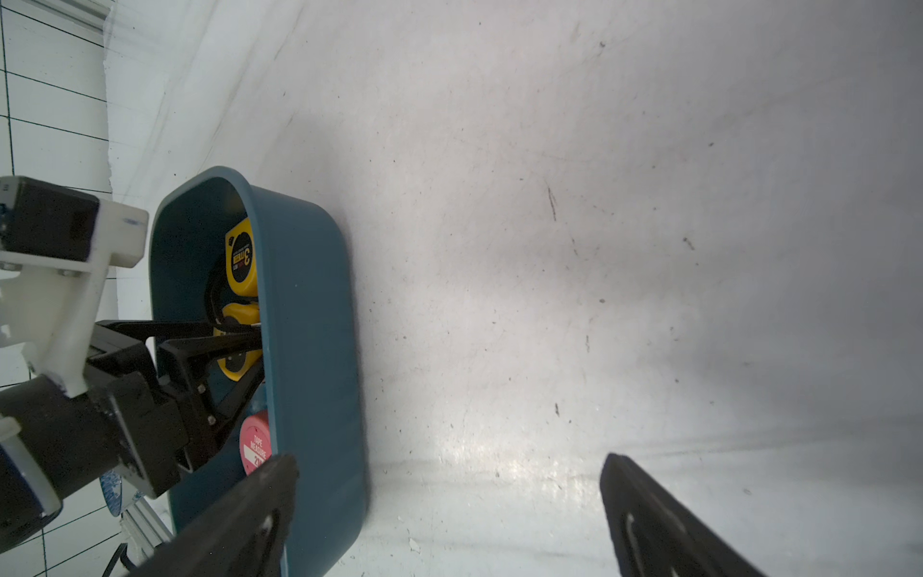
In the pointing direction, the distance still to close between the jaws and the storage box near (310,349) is 3.0 inches.
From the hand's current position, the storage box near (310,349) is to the left.
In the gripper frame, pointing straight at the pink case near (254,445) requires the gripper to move down.
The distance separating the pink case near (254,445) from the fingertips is 8.8 inches.
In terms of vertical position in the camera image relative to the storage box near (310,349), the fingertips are further down.
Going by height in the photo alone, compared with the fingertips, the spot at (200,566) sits lower.
